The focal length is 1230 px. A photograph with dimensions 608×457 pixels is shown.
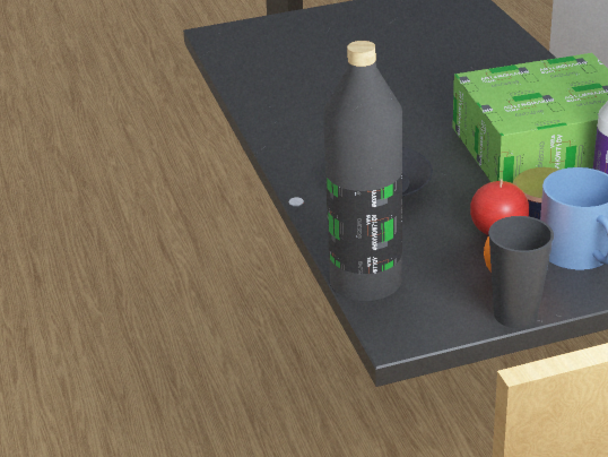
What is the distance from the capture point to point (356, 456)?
6.970 ft

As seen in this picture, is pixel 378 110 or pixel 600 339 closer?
pixel 378 110

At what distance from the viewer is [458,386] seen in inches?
89.06

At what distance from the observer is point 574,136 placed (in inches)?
63.89

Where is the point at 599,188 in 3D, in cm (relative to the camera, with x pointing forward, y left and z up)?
(152.0, -36.5, 4.9)

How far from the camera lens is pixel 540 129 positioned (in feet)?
5.262

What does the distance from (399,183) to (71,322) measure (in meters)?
1.237

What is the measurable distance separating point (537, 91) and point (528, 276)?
16.38 inches

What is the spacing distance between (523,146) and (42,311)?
1242 millimetres

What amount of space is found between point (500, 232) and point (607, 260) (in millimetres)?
153

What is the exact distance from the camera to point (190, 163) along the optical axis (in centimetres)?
296.1

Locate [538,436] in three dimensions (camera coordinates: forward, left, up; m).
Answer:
(0.999, -0.190, -0.168)

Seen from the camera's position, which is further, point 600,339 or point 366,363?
point 600,339

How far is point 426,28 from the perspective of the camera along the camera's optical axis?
2.072 metres

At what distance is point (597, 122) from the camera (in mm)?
1620

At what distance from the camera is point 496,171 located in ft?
5.367

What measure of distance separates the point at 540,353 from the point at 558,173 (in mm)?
878

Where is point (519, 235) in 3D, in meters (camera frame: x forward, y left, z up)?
(1.402, -0.245, -0.008)

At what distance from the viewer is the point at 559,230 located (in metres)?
1.475

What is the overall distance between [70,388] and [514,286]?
3.854ft
